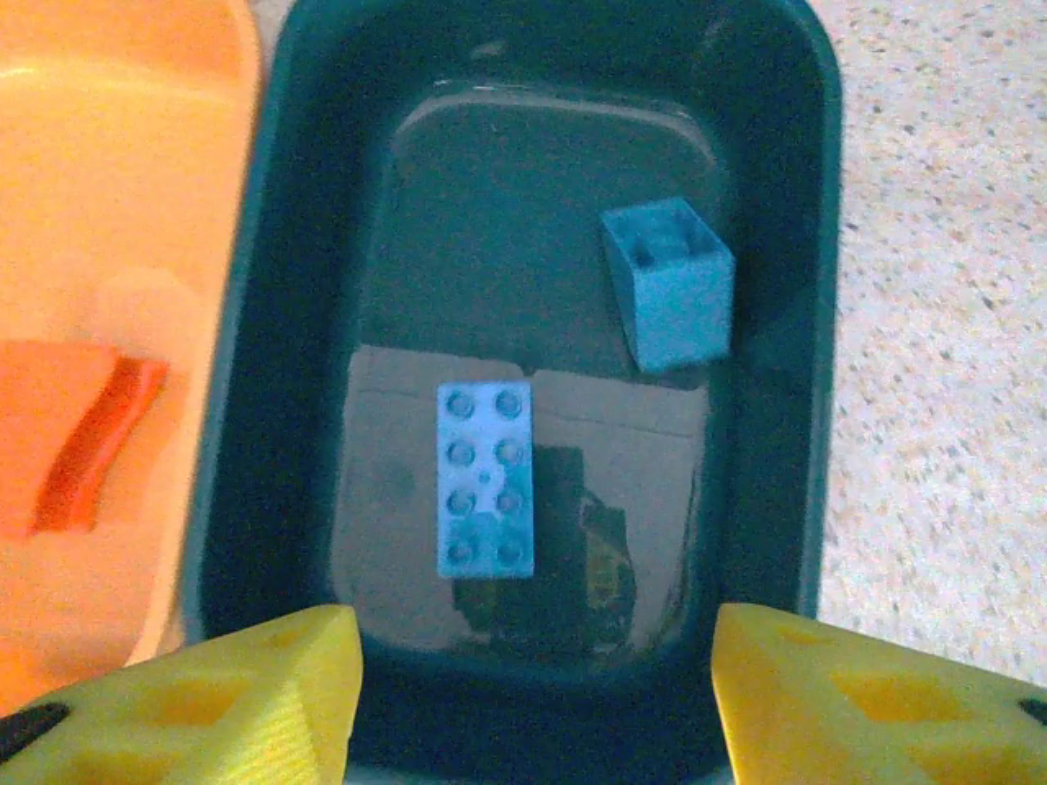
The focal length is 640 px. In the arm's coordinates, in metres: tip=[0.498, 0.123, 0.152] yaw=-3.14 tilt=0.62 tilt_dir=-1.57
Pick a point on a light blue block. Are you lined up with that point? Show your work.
Light blue block: pixel (668, 282)
Where the gripper would land if lowered straight down: (535, 564)
Offset right in the picture ≈ 0.044 m
Offset up in the picture ≈ 0.089 m
Picture right, in the arm's axes = (cos(yaw), sin(yaw)) = (cos(-3.14), sin(-3.14)) = (-1.000, -0.002)
Picture up, in the arm's axes = (-sin(yaw), cos(yaw)) = (0.002, -1.000)
Move = offset right × picture right + offset up × picture up = 0.044 × (-1.000, -0.002) + 0.089 × (0.002, -1.000) = (-0.044, -0.089) m
Goal = tip + move = (0.498, 0.123) + (-0.044, -0.089) = (0.454, 0.034) m
Distance to move = √((-0.044)² + (-0.089)²) = 0.099 m
Lined up (within 0.02 m)? 0.099 ≥ 0.02, so no
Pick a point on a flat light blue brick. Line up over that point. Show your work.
Flat light blue brick: pixel (486, 479)
Where the gripper would land if lowered straight down: (535, 564)
Offset right in the picture ≈ -0.015 m
Offset up in the picture ≈ 0.027 m
Picture right, in the arm's axes = (cos(yaw), sin(yaw)) = (cos(-3.14), sin(-3.14)) = (-1.000, -0.002)
Picture up, in the arm's axes = (-sin(yaw), cos(yaw)) = (0.002, -1.000)
Move = offset right × picture right + offset up × picture up = -0.015 × (-1.000, -0.002) + 0.027 × (0.002, -1.000) = (0.015, -0.027) m
Goal = tip + move = (0.498, 0.123) + (0.015, -0.027) = (0.513, 0.096) m
Distance to move = √(0.015² + (-0.027)²) = 0.031 m
Lined up already (within 0.02 m)? 0.031 ≥ 0.02, so no
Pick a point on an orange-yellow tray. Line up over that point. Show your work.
Orange-yellow tray: pixel (115, 197)
Where the gripper would land if lowered straight down: (535, 564)
Offset right in the picture ≈ -0.160 m
Offset up in the picture ≈ 0.137 m
Picture right, in the arm's axes = (cos(yaw), sin(yaw)) = (cos(-3.14), sin(-3.14)) = (-1.000, -0.002)
Picture up, in the arm's axes = (-sin(yaw), cos(yaw)) = (0.002, -1.000)
Move = offset right × picture right + offset up × picture up = -0.160 × (-1.000, -0.002) + 0.137 × (0.002, -1.000) = (0.160, -0.137) m
Goal = tip + move = (0.498, 0.123) + (0.160, -0.137) = (0.658, -0.014) m
Distance to move = √(0.160² + (-0.137)²) = 0.211 m
Lined up already (within 0.02 m)? 0.211 ≥ 0.02, so no
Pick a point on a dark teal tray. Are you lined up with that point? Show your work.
Dark teal tray: pixel (779, 327)
Where the gripper would land if lowered straight down: (535, 564)
Offset right in the picture ≈ 0.074 m
Offset up in the picture ≈ 0.070 m
Picture right, in the arm's axes = (cos(yaw), sin(yaw)) = (cos(-3.14), sin(-3.14)) = (-1.000, -0.002)
Picture up, in the arm's axes = (-sin(yaw), cos(yaw)) = (0.002, -1.000)
Move = offset right × picture right + offset up × picture up = 0.074 × (-1.000, -0.002) + 0.070 × (0.002, -1.000) = (-0.074, -0.070) m
Goal = tip + move = (0.498, 0.123) + (-0.074, -0.070) = (0.424, 0.053) m
Distance to move = √((-0.074)² + (-0.070)²) = 0.102 m
Lined up (within 0.02 m)? 0.102 ≥ 0.02, so no
